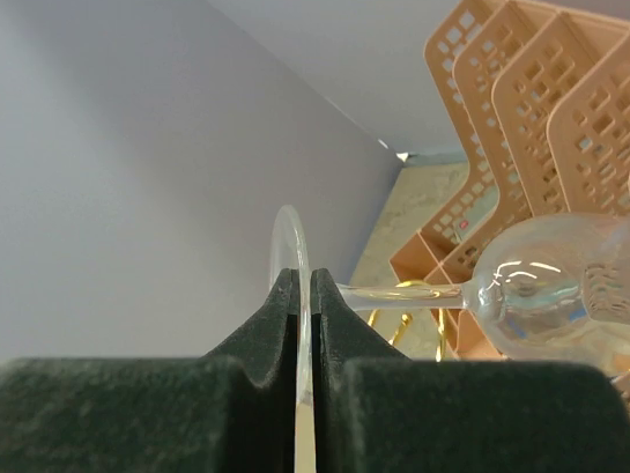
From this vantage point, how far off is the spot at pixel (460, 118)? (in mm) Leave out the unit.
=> 574
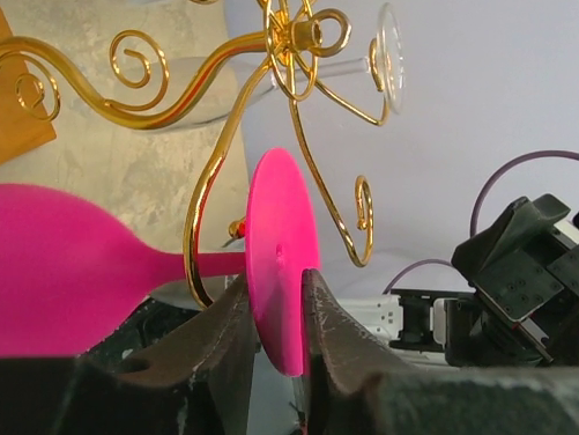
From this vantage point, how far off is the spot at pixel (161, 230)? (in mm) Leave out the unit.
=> 612
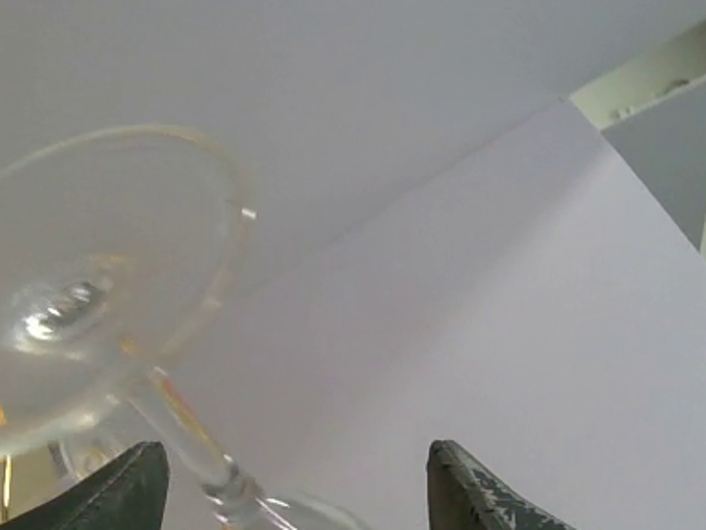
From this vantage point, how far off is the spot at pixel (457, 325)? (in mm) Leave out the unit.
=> 972
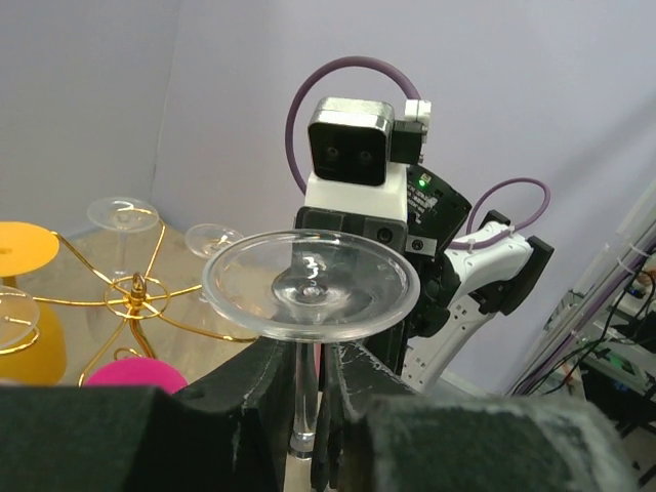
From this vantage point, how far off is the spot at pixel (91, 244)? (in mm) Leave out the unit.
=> 875
